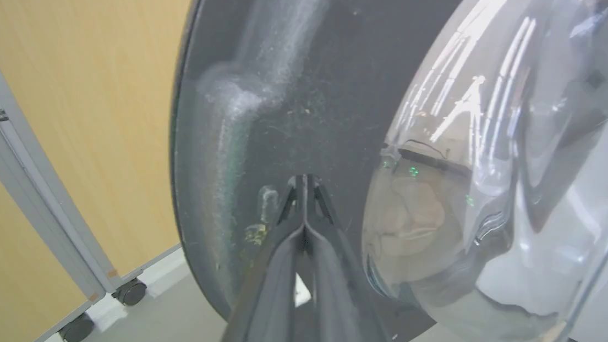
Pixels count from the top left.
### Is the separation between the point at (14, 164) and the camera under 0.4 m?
No

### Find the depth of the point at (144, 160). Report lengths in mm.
702 mm

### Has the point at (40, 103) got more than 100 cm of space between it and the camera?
No

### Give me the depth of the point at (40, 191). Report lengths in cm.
58.0 cm

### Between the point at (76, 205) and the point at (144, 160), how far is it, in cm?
18.1 cm

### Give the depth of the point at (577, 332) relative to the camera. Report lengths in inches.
18.6 in

